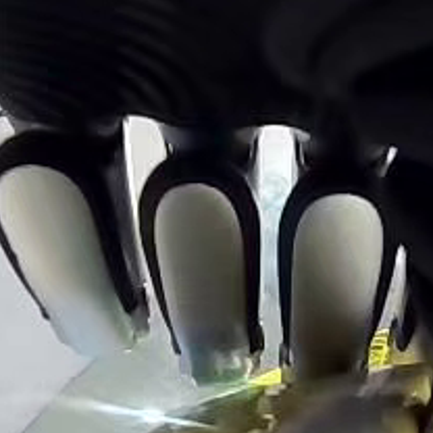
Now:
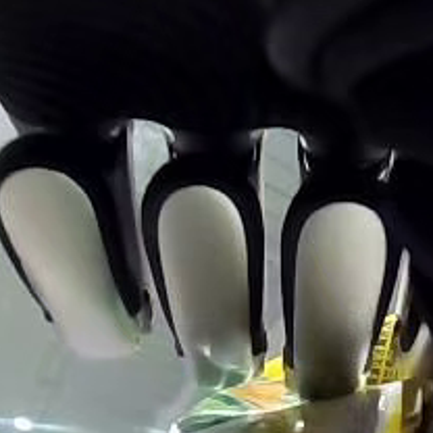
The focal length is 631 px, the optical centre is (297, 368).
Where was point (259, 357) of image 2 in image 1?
on the gripper
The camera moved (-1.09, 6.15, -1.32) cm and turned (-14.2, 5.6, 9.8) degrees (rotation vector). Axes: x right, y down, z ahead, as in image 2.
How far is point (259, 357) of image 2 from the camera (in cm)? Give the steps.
Same point in image 1: it moves with the camera, so can't triangulate
Estimated depth ≈ 12.6 cm
